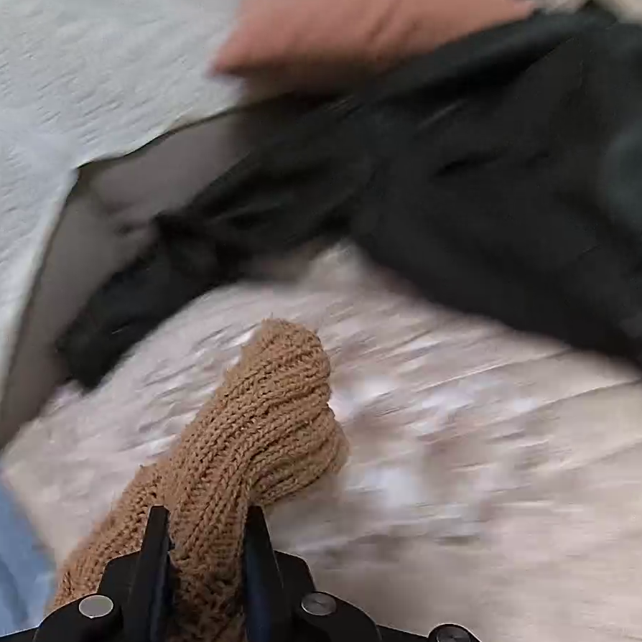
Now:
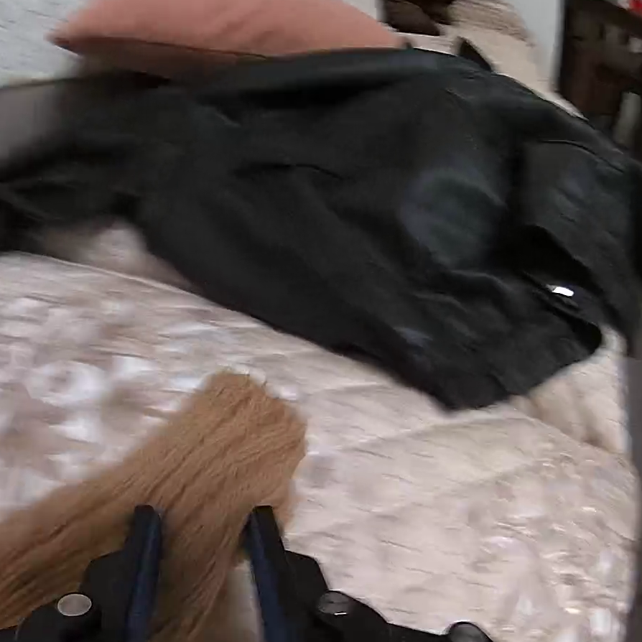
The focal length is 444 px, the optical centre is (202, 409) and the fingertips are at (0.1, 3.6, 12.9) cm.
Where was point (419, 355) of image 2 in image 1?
out of view
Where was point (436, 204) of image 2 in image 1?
[631, 173]
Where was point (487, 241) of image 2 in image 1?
out of view
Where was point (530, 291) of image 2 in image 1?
out of view
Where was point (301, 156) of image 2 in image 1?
[491, 145]
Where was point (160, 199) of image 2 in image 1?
[369, 211]
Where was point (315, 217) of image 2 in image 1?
[524, 208]
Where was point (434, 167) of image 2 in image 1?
[618, 133]
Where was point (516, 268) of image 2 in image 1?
out of view
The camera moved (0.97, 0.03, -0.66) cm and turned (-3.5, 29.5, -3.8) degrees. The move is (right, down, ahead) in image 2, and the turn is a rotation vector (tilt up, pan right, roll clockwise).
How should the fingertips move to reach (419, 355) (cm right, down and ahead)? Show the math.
Same point in image 1: out of view, so can't triangulate
Depth ≈ 18.3 cm
Right of the camera ≈ 9.9 cm
Down from the camera ≈ -2.5 cm
From the fingertips = (right, down, depth) - fingertips = (9.9, -2.5, 18.3) - (0.1, 3.6, 12.9) = (9.8, -6.1, 5.4) cm
Would closing now pinch that exact spot? no
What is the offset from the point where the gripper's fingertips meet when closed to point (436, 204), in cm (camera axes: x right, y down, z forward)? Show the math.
Same point in image 1: (631, 173)
Lens distortion: too large to triangulate
Depth ≈ 21.9 cm
Right of the camera ≈ 14.1 cm
Down from the camera ≈ -12.4 cm
From the fingertips = (right, down, depth) - fingertips = (14.1, -12.4, 21.9) - (0.1, 3.6, 12.9) = (14.0, -16.0, 9.0) cm
Would closing now pinch that exact spot? no
